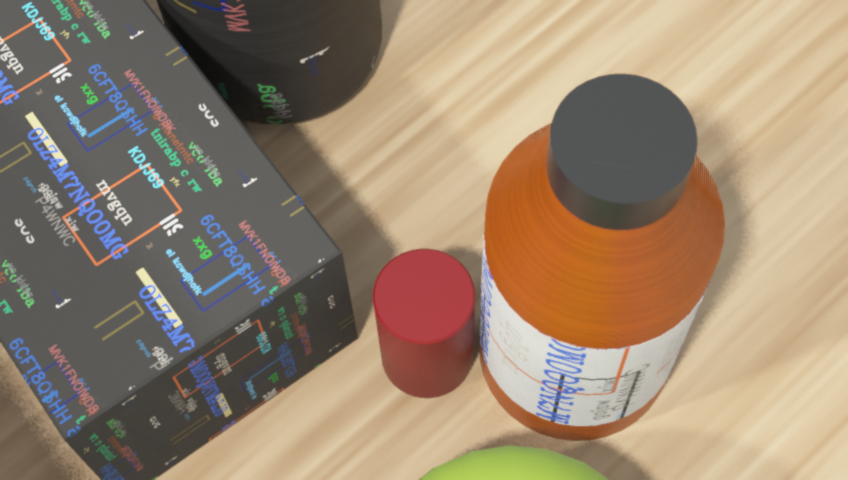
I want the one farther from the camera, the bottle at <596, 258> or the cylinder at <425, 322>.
The cylinder is the more distant one.
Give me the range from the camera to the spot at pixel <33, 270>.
Looks like 34.6 centimetres.
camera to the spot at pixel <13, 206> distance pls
It's roughly 35.3 centimetres from the lens.
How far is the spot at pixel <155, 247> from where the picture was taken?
34.8 centimetres.
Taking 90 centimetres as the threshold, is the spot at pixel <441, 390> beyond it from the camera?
no
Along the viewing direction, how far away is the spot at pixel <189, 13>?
The camera is 38.0 centimetres from the spot at pixel <189, 13>.
